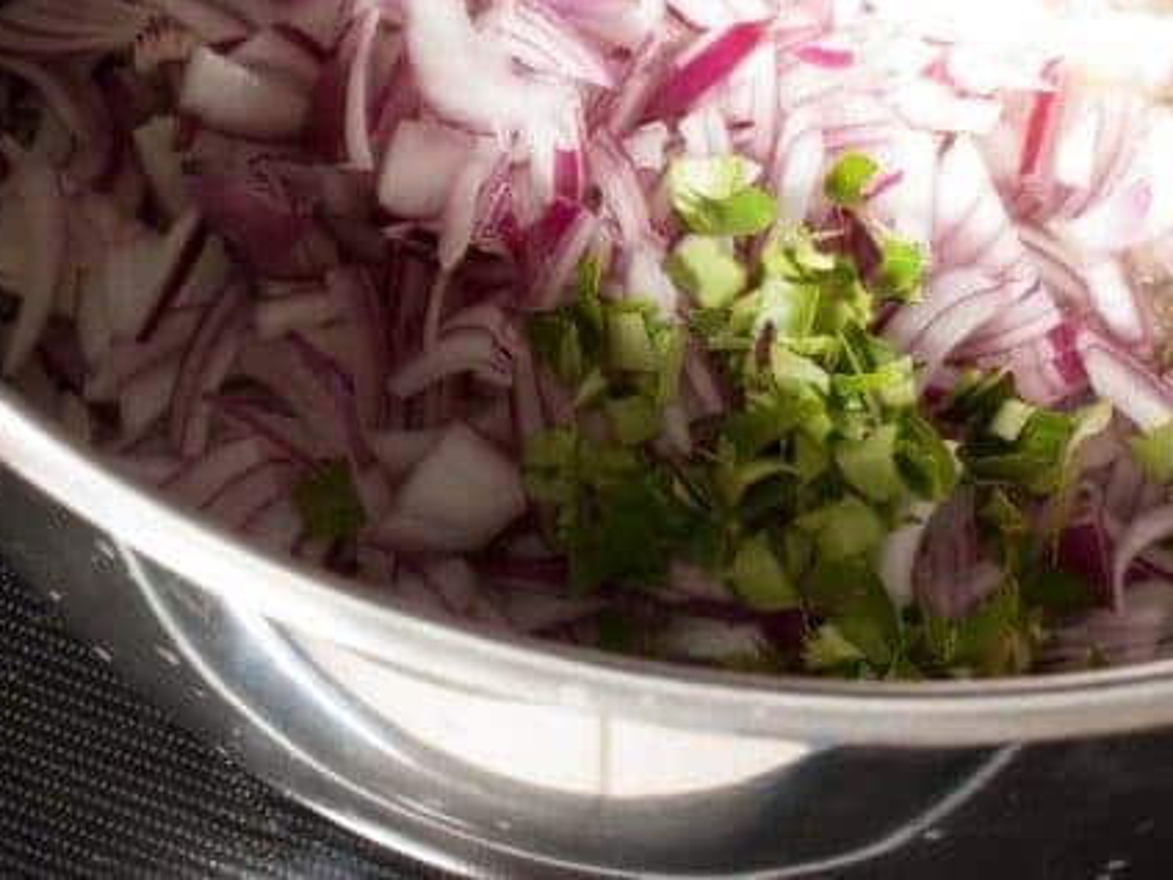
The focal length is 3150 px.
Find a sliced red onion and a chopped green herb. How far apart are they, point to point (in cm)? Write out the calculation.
Sliced red onion: pixel (546, 114), depth: about 38.8 cm
Chopped green herb: pixel (792, 444), depth: about 35.8 cm
Gap in the image plane: about 4.7 cm
Depth gap = 38.8 - 35.8 = 3.0 cm
Total distance = sqrt(gap in the image plane^2 + depth gap^2) = sqrt(4.7^2 + 3.0^2) = 5.6 cm
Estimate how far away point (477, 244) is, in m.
0.38
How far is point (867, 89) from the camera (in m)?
0.40
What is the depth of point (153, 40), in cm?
39.5
